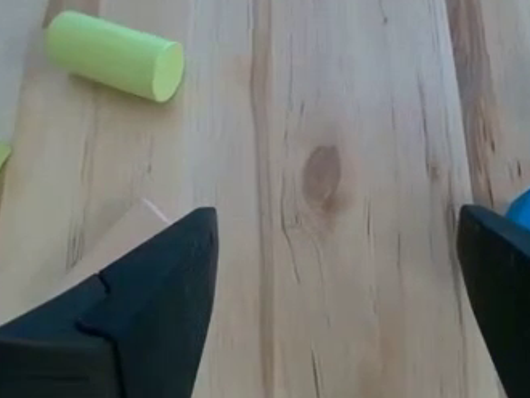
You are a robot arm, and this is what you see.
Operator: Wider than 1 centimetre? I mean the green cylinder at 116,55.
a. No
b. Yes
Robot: b.
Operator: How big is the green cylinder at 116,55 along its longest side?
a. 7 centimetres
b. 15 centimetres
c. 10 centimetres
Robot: a.
